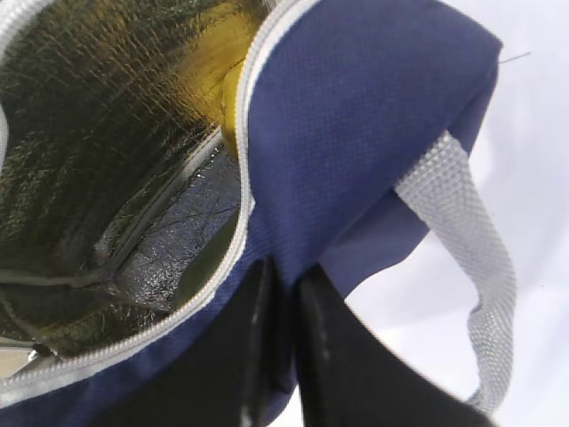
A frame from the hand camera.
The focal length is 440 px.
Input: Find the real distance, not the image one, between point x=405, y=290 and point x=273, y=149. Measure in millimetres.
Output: 244 millimeters
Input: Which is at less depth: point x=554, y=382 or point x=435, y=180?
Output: Point x=435, y=180
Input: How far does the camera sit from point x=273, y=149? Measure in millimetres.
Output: 111 millimeters
